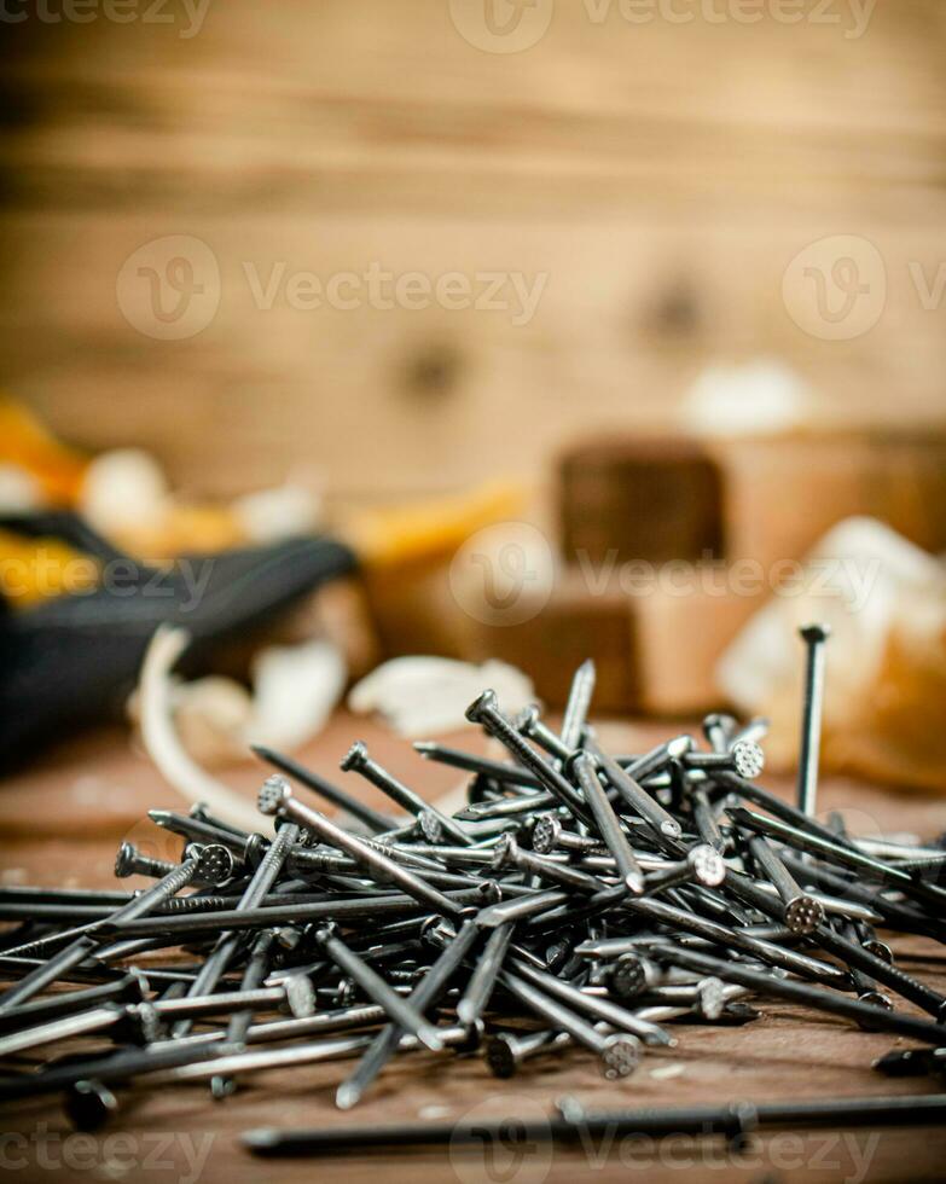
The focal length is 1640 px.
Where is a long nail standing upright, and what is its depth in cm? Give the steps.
Position in the image: (812, 717)
Endpoints: (807, 813), (817, 625)
Span in the image = sqrt((817 - 807)^2 + (813 - 625)^2) = 188 px
Real span ≈ 5.5 cm
Distance = focal length * real span / span in the image = 1640 * 5.5 / 188 = 48.0 cm
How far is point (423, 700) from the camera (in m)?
0.671
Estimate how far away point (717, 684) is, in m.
0.693
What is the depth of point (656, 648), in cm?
68.4
